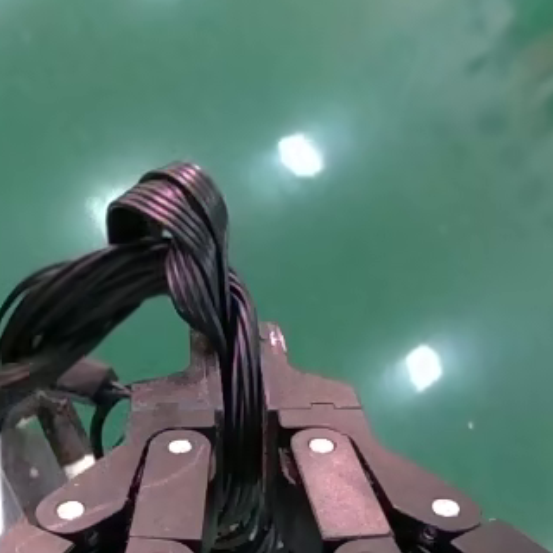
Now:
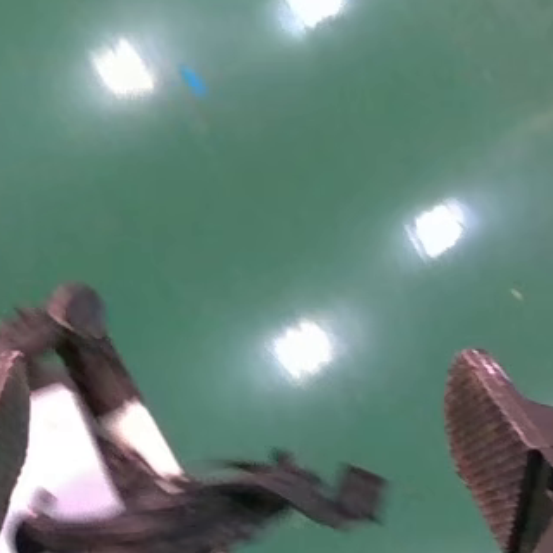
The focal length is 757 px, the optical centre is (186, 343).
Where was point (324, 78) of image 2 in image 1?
[299, 228]
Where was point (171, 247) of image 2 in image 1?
[156, 368]
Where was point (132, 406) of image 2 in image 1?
[89, 460]
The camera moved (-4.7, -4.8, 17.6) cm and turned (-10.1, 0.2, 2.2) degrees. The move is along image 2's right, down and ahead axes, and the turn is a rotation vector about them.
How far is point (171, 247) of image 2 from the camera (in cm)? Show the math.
In image 1: (156, 368)
Lens distortion: small
Corrected for the turn = (156, 368) rotated by (10.1, -0.2, -2.2) degrees = (151, 235)
Shift in x = 151 - 171 = -20 px
Pixels from centre = 151 - 186 = -35 px
Depth = (focal length * move right - pixels from centre * move ahead) / shift = (757 * (-4.7) - (-35) * 17.6) / (-20) = (-3557.9 - (-616)) / (-20) = -2941.9 / (-20) = 147.1 cm
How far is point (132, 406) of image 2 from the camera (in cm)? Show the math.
In image 1: (89, 460)
Lens distortion: small
Corrected for the turn = (89, 460) rotated by (10.1, -0.2, -2.2) degrees = (89, 329)
Shift in y = 329 - 406 = -77 px
Pixels from centre = 329 - 343 = -14 px
Depth = (focal length * move down - pixels from centre * move ahead) / shift = (757 * (-4.8) - (-14) * 17.6) / (-77) = (-3633.6 - (-246.4)) / (-77) = -3387.2 / (-77) = 44.0 cm
